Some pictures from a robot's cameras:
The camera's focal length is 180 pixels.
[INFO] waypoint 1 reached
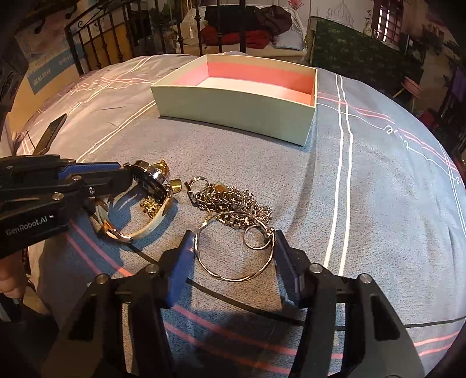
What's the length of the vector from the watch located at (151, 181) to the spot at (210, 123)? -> ~4.5 inches
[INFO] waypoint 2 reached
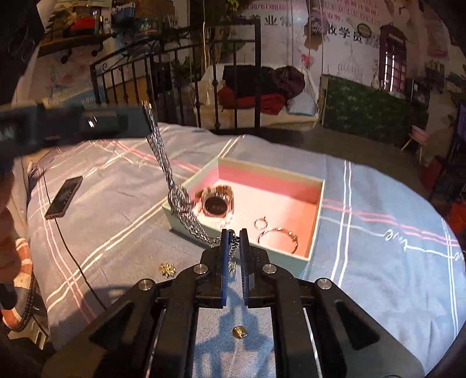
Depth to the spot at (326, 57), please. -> ~70.3 inches
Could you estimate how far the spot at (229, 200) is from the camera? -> ~10.4 inches
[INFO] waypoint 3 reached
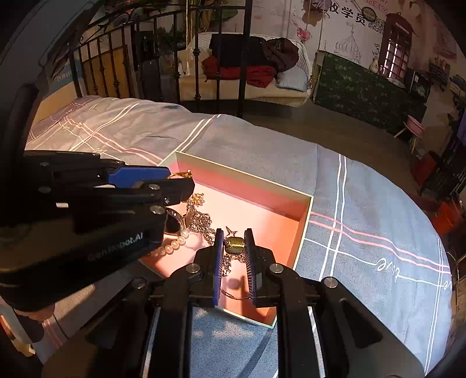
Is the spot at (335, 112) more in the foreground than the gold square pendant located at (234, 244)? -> No
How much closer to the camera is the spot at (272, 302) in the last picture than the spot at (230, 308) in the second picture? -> 3.9 inches
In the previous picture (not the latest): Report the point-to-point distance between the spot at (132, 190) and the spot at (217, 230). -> ~9.9 inches
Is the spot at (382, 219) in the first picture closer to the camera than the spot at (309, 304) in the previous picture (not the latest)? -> No
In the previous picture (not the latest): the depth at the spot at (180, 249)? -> ~8.9 inches
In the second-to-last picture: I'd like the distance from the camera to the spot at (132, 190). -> ~13.5 inches
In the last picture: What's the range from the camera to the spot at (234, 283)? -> ~6.8 inches
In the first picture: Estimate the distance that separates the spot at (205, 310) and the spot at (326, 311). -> ~2.9 inches
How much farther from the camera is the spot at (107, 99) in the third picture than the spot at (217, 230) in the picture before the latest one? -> 14.8 inches
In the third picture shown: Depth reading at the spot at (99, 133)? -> ~15.3 inches
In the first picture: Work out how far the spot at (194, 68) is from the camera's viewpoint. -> ~9.8 inches
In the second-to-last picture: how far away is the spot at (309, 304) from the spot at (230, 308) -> ~5.2 inches
